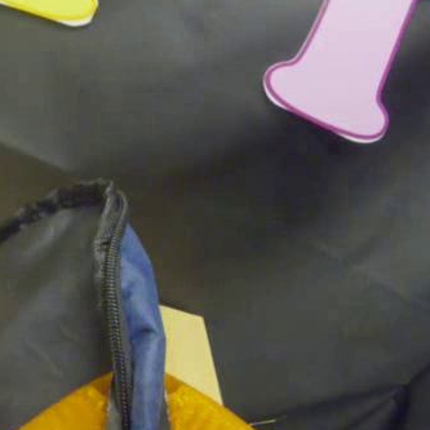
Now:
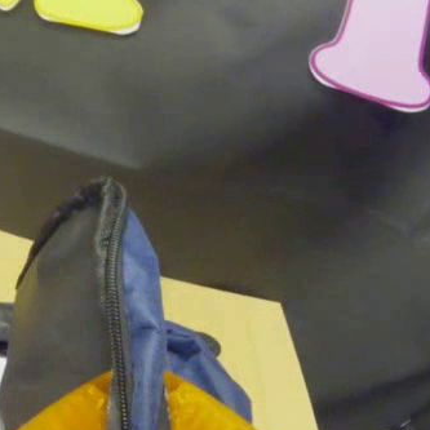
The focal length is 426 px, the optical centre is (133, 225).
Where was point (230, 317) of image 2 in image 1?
hidden
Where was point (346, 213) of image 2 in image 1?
[278, 235]
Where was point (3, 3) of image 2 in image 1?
out of view
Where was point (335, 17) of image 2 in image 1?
[299, 35]
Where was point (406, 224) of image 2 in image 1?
[338, 251]
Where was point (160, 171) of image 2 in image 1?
[89, 174]
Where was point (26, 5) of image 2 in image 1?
out of view
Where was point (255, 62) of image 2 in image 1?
[206, 71]
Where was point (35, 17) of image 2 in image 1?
out of view
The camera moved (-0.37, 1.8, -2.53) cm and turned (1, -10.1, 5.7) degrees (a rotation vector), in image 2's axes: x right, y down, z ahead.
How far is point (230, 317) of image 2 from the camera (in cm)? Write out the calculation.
Same point in image 1: hidden, so can't triangulate
Estimated depth: about 56.9 cm
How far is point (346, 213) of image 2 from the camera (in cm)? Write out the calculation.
Same point in image 1: (278, 235)
Lens distortion: too large to triangulate
Estimated depth: about 50.5 cm
